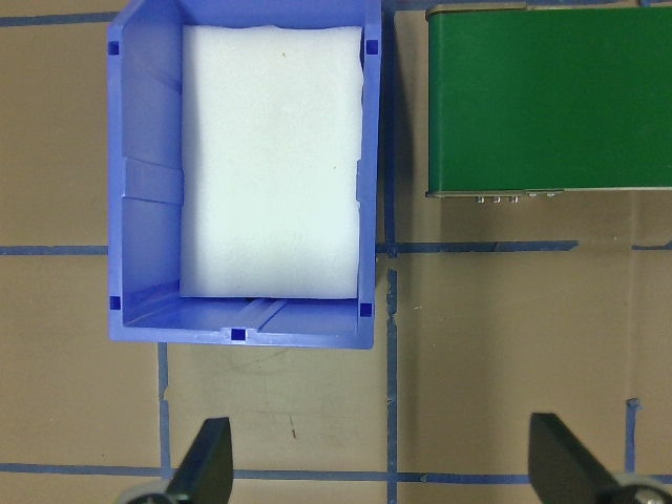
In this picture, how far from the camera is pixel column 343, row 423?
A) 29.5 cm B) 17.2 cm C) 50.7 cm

C

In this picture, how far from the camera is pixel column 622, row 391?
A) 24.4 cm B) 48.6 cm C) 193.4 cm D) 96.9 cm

B

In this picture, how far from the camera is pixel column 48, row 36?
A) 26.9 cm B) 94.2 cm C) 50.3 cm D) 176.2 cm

C

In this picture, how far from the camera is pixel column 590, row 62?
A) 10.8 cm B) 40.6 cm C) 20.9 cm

B

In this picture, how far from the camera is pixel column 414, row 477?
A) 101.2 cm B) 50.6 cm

B

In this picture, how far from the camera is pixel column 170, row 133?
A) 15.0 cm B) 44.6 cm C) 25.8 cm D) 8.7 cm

B

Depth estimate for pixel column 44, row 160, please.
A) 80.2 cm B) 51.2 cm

B

